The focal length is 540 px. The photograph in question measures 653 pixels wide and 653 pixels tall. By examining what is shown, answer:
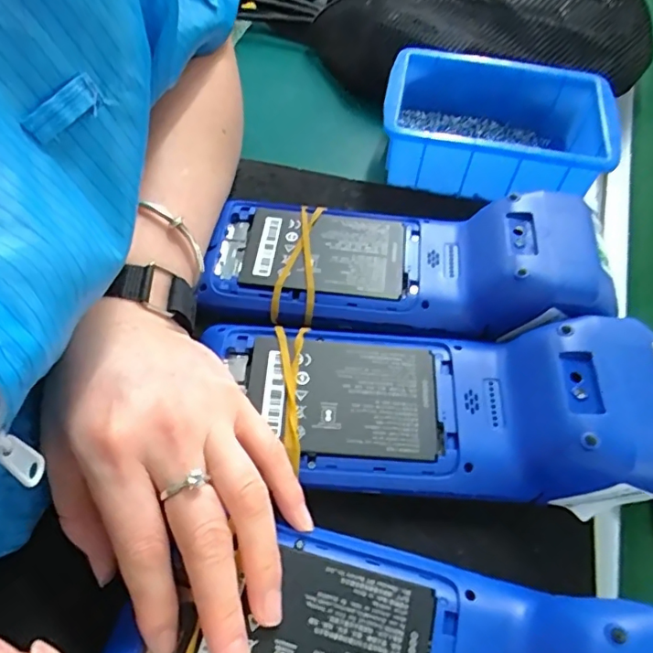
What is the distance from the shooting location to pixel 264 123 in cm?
46.4

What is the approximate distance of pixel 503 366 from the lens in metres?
0.265

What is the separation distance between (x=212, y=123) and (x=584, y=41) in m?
0.278

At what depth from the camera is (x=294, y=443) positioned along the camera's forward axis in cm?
24.3

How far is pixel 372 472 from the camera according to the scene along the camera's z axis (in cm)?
24.4

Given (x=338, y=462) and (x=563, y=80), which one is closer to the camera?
(x=338, y=462)

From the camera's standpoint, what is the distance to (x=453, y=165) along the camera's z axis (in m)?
0.347

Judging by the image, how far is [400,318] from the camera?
29.1 centimetres

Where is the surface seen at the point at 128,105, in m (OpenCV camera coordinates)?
(-0.074, -0.082, 0.202)

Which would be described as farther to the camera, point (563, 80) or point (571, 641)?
point (563, 80)

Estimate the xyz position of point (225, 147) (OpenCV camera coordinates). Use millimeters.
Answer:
(-60, -107, 324)

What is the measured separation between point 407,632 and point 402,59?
1.127ft

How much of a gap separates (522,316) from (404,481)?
0.103 metres

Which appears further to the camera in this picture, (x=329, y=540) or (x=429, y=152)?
(x=429, y=152)

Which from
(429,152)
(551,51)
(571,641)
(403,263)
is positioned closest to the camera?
(571,641)

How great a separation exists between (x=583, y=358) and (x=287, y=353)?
0.138 metres

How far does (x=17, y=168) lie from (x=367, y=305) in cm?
17.4

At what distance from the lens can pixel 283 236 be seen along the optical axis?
31.5 centimetres

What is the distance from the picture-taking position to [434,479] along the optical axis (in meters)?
0.244

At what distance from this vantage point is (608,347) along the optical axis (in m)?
0.244

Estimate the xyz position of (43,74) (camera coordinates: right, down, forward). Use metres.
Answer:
(-0.097, -0.086, 0.185)

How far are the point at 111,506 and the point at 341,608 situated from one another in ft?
0.314

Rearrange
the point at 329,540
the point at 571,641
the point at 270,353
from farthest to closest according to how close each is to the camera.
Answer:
the point at 270,353 > the point at 329,540 > the point at 571,641
